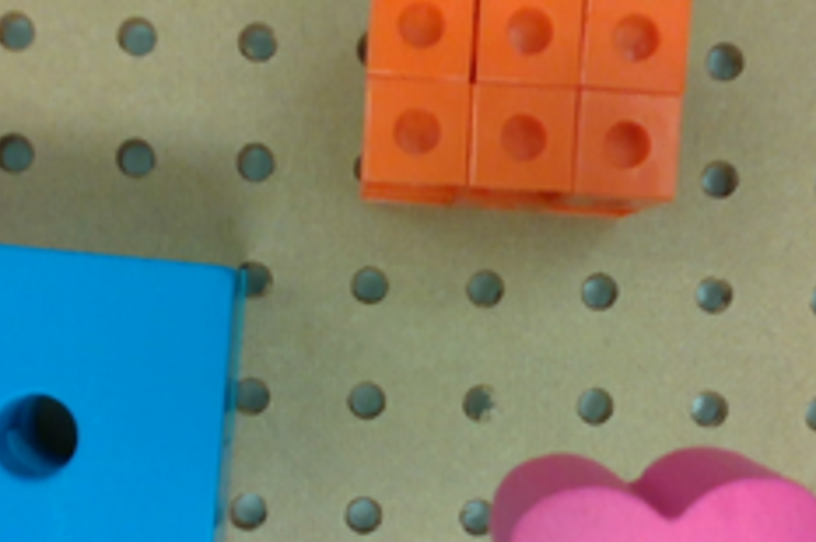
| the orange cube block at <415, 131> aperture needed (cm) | 1.8 |
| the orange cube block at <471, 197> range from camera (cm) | 20.9 |
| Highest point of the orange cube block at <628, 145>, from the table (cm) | 3.9 |
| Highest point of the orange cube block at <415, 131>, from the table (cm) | 3.8 |
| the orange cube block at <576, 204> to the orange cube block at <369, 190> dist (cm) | 4.1 |
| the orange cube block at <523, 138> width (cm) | 1.7 |
